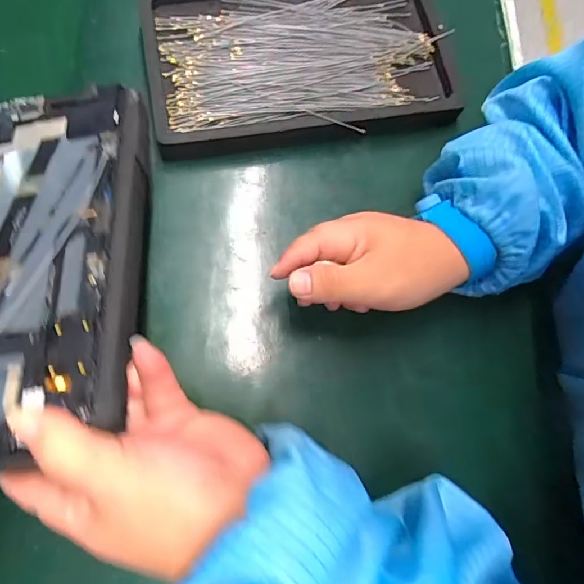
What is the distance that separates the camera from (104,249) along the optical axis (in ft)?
0.732

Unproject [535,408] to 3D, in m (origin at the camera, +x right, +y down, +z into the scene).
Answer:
(0.163, 0.080, 0.317)

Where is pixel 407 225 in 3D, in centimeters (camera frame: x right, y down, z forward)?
(6.9, -4.0, 28.0)

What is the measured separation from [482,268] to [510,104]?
113 millimetres

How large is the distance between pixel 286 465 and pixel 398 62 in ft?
1.126

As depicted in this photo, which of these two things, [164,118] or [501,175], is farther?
[164,118]

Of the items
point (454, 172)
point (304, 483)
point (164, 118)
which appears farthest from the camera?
point (164, 118)

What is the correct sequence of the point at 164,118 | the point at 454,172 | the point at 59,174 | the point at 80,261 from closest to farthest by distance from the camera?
the point at 80,261
the point at 59,174
the point at 454,172
the point at 164,118

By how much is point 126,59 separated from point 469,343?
1.191 feet

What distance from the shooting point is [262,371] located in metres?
0.300

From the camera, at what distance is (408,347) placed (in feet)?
1.045

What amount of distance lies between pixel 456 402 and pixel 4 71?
1.502 ft

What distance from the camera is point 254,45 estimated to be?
362 millimetres

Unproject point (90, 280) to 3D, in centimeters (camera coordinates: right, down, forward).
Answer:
(-10.5, -0.6, 21.2)

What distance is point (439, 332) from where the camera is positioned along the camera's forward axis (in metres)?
0.322

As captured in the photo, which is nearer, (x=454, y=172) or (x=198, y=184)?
(x=454, y=172)

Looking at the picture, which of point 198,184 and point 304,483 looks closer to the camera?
point 304,483

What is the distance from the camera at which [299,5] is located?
15.02 inches

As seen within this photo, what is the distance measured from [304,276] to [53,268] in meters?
0.141

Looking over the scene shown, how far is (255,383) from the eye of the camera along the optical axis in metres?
0.296

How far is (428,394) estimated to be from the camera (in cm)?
31.8

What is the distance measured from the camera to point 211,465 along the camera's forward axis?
0.559 ft

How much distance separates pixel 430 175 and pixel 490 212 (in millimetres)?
66
